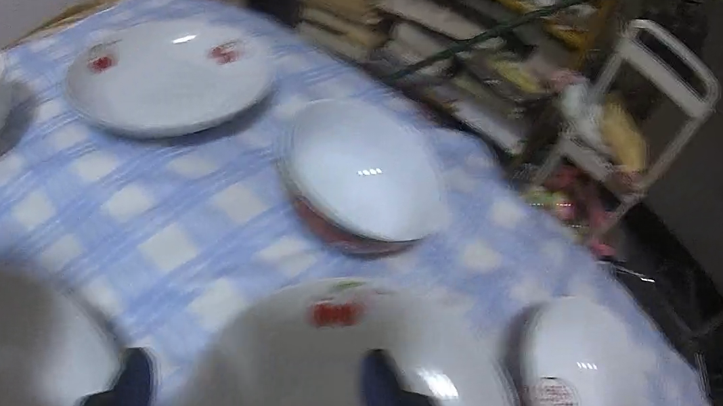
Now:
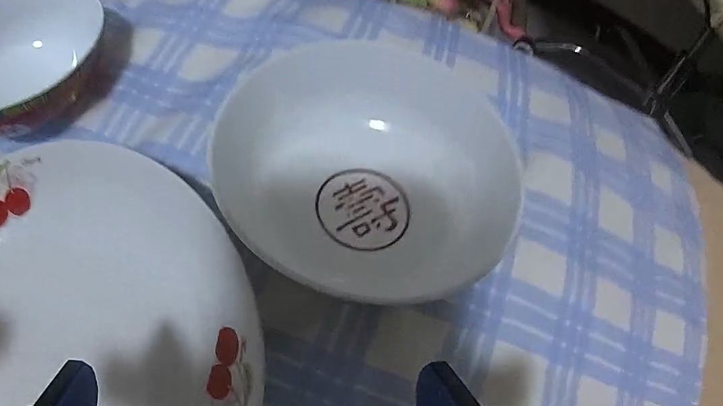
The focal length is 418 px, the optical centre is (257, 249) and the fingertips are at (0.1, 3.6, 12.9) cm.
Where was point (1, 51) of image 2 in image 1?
[328, 155]
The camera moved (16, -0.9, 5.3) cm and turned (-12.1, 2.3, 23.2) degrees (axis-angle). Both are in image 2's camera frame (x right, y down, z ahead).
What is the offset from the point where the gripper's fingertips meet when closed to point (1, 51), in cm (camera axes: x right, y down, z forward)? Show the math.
Same point in image 1: (328, 155)
Lens distortion: too large to triangulate
Depth ≈ 21.5 cm
Right of the camera ≈ -16.9 cm
Down from the camera ≈ -13.1 cm
Offset = (right, down, depth) − fingertips = (-16.9, -13.1, 21.5) − (0.1, 3.6, 12.9) = (-17.0, -16.7, 8.6) cm
Between the fingers? no
